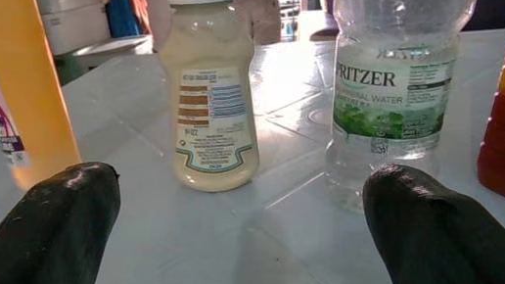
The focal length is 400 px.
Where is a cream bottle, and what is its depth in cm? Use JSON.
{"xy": [209, 79], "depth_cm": 23.8}
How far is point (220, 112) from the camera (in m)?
0.246
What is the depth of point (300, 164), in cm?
30.8
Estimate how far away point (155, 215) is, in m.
0.263
